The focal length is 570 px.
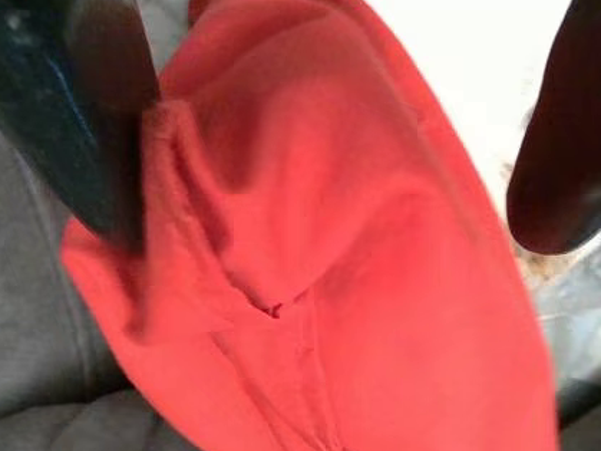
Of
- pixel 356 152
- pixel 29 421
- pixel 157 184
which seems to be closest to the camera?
pixel 157 184

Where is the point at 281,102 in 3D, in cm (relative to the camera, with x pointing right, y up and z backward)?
(-0.3, 2.2, -10.3)

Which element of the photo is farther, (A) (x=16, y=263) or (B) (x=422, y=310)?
(A) (x=16, y=263)

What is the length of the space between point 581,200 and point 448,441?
67 mm

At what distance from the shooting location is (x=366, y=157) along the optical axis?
10.2cm

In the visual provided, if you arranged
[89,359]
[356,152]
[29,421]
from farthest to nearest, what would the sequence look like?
[89,359] > [29,421] > [356,152]

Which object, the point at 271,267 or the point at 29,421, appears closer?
the point at 271,267

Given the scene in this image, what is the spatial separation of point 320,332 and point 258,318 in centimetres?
1.4

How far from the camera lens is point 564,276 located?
2.895 feet

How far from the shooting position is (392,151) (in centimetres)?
10.5

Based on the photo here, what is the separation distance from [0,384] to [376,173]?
6.03 inches

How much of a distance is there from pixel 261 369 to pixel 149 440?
0.09 metres

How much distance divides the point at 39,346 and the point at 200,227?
14.4 cm

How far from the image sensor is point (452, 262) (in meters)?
0.11

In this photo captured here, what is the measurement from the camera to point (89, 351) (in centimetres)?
21.0

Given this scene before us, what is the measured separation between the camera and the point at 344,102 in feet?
0.36

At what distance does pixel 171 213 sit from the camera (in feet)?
0.26

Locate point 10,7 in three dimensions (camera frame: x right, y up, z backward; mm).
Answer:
(-27, 20, -56)

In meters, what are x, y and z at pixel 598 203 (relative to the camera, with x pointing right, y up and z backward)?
(0.042, 0.003, -0.078)

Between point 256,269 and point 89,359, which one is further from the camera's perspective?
point 89,359

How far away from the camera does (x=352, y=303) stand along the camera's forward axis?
100 millimetres

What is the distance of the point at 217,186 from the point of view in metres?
0.08

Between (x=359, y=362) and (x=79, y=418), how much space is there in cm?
11.1
